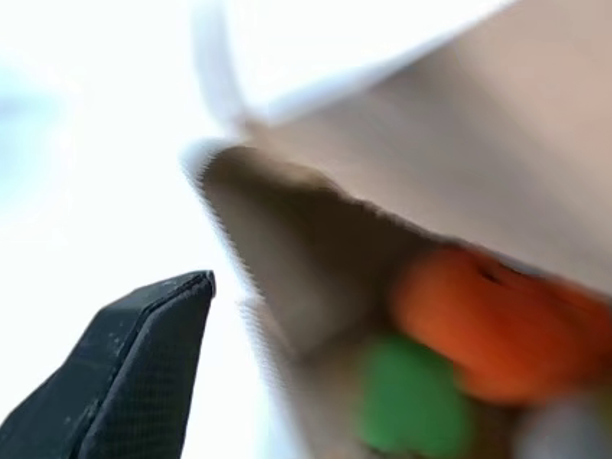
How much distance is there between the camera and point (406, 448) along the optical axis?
0.556ft

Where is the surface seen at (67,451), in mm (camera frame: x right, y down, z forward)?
(-24, 22, 59)

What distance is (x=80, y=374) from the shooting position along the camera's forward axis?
0.068 metres

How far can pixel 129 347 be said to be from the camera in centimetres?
7.1

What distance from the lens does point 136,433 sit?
7.0 cm

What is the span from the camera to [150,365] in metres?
0.074

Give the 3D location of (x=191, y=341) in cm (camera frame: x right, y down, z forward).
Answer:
(-1.8, 1.8, 9.1)

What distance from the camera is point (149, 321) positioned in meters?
0.076

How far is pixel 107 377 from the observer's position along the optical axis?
66 millimetres

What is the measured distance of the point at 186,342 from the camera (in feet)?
0.290
